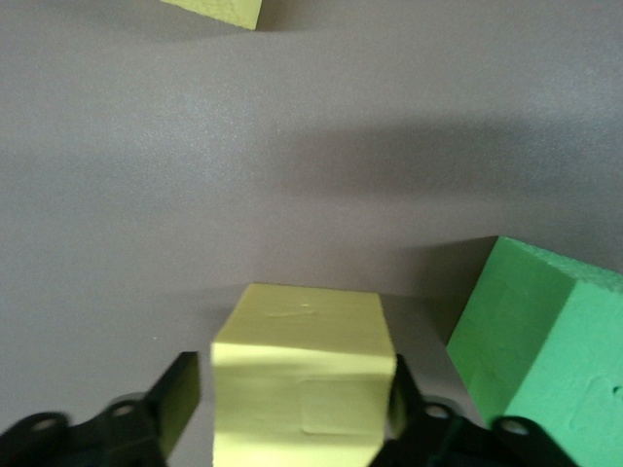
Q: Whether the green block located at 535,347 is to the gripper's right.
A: yes
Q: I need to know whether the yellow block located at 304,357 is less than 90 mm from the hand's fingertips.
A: yes
